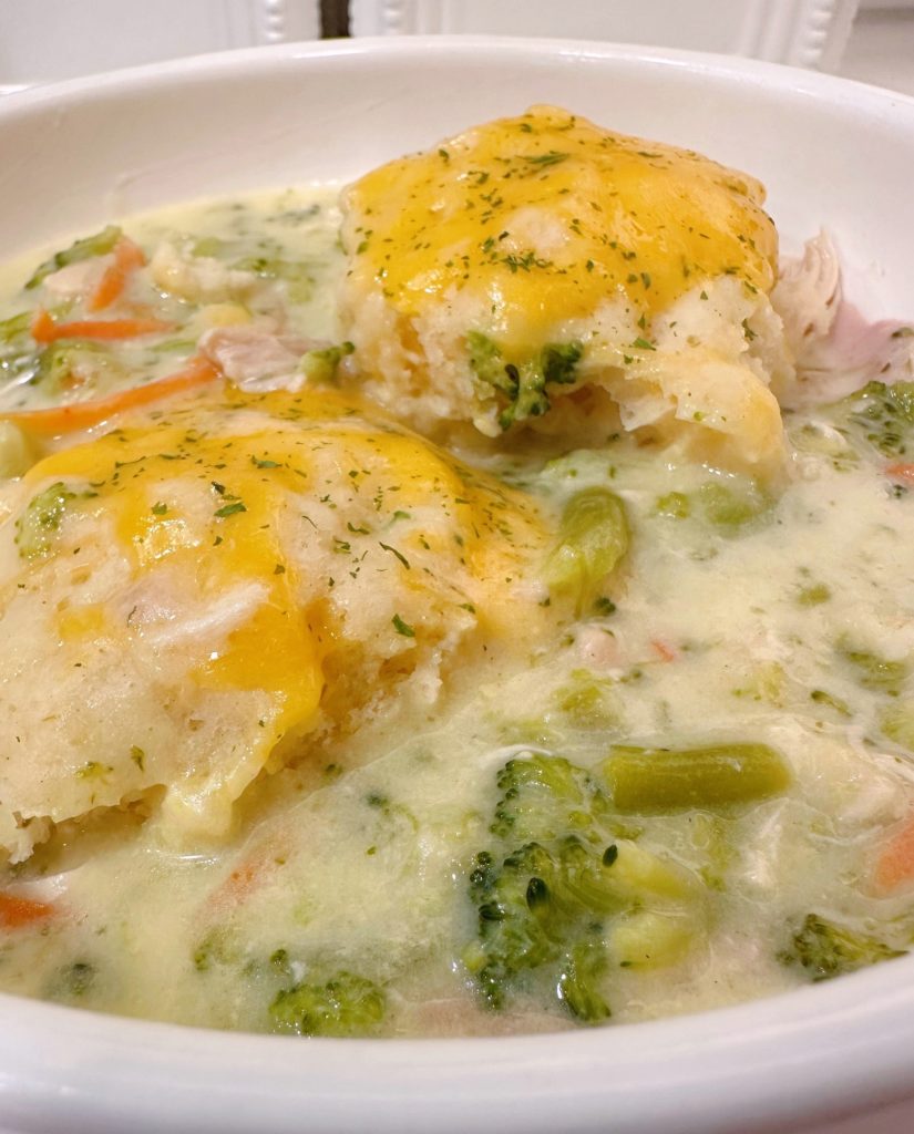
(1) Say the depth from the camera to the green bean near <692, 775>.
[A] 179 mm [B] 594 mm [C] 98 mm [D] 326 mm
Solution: [A]
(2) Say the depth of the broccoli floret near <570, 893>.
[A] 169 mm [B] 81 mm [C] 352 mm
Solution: [A]
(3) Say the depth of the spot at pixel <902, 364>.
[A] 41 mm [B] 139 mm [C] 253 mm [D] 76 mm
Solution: [C]
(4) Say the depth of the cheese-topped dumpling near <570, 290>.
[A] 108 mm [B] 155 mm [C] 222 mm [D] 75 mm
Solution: [C]
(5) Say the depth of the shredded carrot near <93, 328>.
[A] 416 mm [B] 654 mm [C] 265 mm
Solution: [C]
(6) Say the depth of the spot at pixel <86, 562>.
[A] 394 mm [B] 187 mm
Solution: [B]
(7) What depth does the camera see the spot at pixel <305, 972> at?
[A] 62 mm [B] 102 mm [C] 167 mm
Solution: [C]
